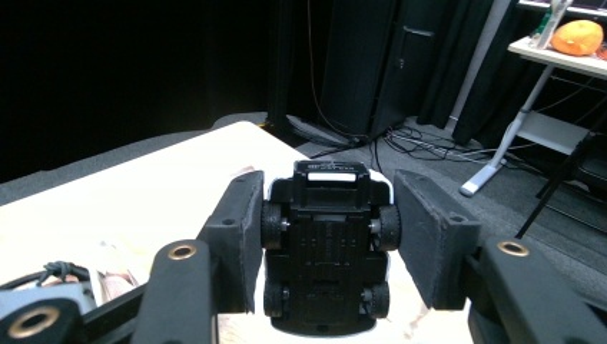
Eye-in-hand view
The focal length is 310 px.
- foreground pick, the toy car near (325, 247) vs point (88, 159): the toy car near (325, 247)
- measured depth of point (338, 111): 6 feet
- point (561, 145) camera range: 5 feet
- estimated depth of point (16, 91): 4 feet
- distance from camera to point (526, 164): 6 feet
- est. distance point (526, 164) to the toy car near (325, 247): 7 feet
